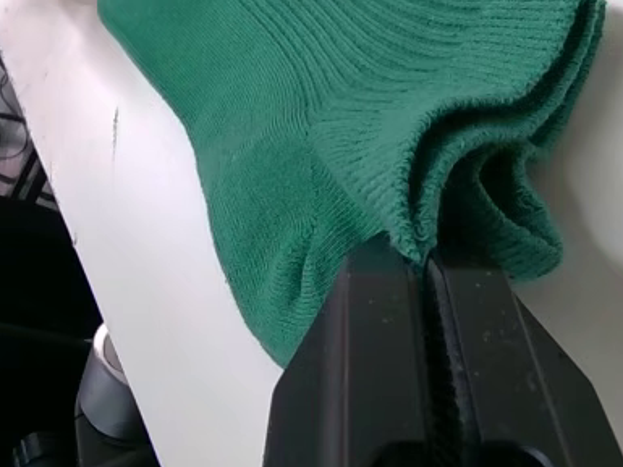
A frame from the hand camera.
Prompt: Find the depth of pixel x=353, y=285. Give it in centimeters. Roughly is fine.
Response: about 7 cm

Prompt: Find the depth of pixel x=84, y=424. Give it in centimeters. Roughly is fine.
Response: about 41 cm

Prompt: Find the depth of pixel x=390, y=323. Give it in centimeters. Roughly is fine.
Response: about 7 cm

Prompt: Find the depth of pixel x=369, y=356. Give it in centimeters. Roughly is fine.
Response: about 7 cm

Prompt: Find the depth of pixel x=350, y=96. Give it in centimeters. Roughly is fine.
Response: about 14 cm

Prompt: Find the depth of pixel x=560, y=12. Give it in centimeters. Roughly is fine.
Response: about 10 cm

